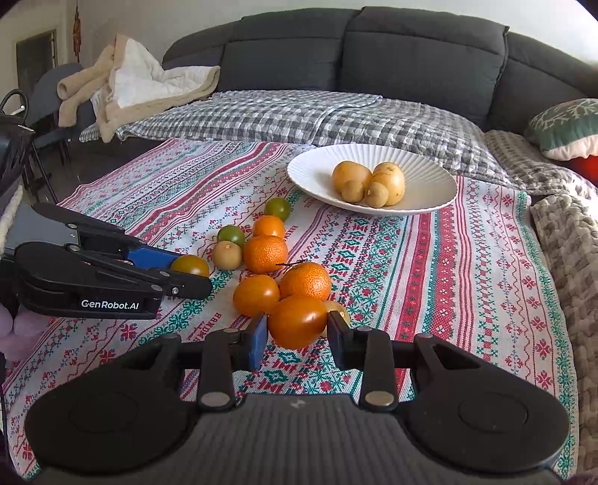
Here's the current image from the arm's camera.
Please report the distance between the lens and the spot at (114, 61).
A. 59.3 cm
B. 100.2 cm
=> B.
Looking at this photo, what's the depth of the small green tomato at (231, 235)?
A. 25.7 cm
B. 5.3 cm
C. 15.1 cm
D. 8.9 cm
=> A.
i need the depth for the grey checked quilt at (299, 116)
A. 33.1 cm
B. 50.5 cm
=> B.
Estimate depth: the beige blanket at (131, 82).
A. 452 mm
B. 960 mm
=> B.
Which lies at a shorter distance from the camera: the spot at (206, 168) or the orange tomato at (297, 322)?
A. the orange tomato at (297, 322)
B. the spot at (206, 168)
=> A.
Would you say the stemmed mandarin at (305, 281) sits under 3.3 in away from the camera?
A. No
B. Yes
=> A.
